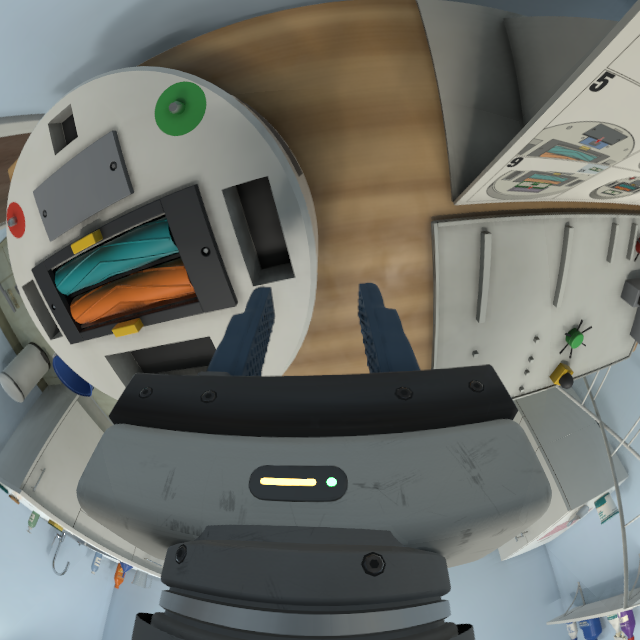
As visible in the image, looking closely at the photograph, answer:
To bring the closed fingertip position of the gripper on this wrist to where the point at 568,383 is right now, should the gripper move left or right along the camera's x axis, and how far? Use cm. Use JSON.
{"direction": "right", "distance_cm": 34.6}

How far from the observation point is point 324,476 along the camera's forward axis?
0.167 feet

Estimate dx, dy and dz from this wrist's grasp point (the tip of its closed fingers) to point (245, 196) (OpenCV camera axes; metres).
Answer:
(-0.050, -0.076, 0.026)

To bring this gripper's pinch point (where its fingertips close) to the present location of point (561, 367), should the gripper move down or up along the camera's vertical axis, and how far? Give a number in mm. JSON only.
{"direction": "down", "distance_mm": 78}

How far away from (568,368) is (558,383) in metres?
0.026

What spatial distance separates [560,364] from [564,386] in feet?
0.106

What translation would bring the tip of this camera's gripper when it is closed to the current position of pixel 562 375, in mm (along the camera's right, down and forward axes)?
(343, 89, 146)

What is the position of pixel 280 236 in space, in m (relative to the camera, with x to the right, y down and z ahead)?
(-0.029, -0.060, 0.206)

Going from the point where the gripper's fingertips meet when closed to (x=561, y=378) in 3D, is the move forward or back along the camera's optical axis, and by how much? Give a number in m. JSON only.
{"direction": "forward", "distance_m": 0.146}

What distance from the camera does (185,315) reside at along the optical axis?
200 mm

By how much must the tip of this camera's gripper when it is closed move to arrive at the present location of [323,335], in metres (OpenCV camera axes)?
(0.006, 0.027, 0.137)

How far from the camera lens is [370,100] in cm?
18.3

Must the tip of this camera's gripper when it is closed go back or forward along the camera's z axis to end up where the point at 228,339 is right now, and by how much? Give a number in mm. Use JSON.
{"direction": "back", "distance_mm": 47}

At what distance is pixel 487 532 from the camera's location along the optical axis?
0.129ft

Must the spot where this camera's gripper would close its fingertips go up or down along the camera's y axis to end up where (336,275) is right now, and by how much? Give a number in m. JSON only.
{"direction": "up", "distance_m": 0.029}

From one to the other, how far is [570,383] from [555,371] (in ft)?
0.100

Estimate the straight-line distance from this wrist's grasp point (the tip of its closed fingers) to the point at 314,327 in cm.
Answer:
13.3

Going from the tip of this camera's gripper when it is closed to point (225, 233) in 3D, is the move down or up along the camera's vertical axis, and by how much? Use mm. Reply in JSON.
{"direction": "up", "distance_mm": 44}

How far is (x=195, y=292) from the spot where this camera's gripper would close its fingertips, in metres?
0.088

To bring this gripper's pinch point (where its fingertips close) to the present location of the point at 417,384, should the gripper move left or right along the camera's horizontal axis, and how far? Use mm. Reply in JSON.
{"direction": "right", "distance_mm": 28}
